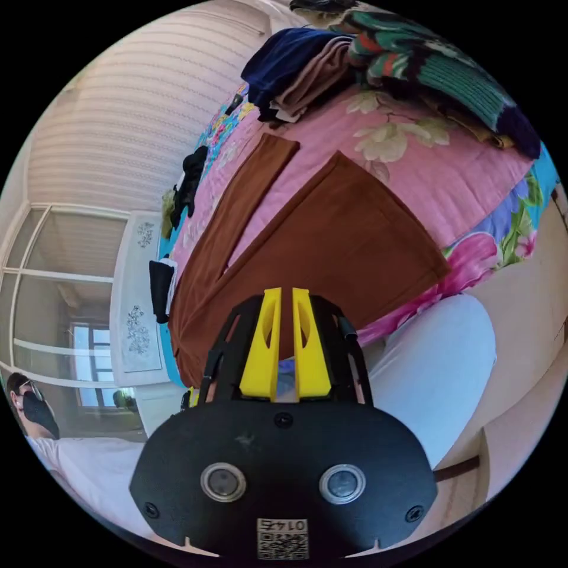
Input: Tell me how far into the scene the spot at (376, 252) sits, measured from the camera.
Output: The spot at (376, 252) sits about 6.0 inches away.
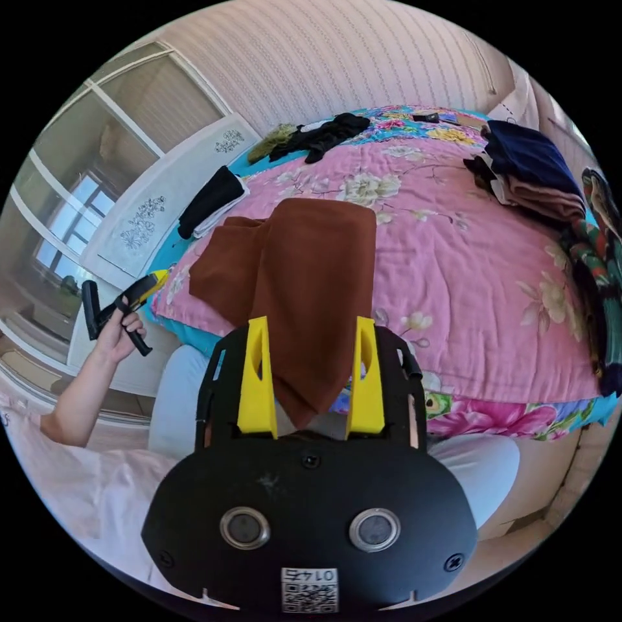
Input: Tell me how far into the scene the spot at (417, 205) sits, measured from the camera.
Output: The spot at (417, 205) sits about 10.1 inches away.
